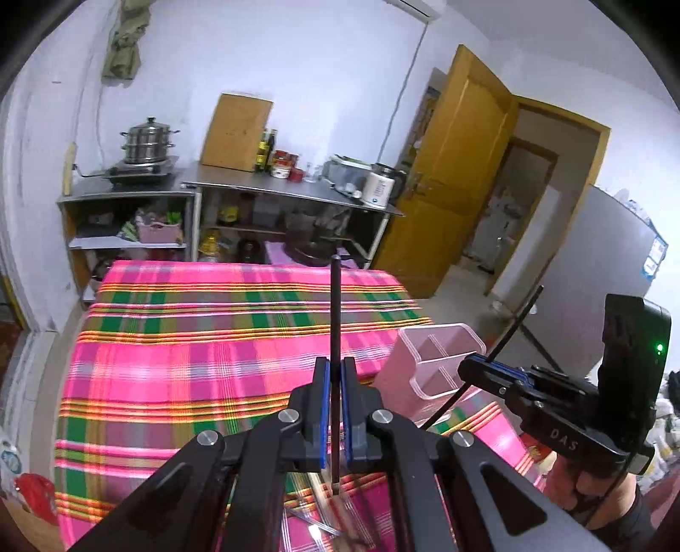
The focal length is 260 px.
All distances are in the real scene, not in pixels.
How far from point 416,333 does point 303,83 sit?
1.557m

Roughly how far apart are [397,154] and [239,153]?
3.600 ft

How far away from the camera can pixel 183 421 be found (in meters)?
0.265

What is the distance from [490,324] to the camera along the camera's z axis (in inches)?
90.69

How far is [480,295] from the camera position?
281.7 centimetres

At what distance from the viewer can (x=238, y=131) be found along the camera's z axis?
1162mm

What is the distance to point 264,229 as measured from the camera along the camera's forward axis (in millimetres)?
1491

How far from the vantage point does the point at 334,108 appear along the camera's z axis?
51.55 inches

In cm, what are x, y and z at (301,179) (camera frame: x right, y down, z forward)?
(-21.2, -69.2, 142.7)

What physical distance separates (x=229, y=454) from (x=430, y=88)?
2.142m

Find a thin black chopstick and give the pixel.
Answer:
[335,323]

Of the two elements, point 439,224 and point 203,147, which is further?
point 439,224

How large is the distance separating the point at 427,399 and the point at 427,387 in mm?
80

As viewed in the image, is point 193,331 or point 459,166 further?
point 459,166

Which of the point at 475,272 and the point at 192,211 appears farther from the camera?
the point at 475,272

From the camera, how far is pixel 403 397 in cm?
31.4

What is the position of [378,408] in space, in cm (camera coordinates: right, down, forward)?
(1.5, 4.0, 8.6)

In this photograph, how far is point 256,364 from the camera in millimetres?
380
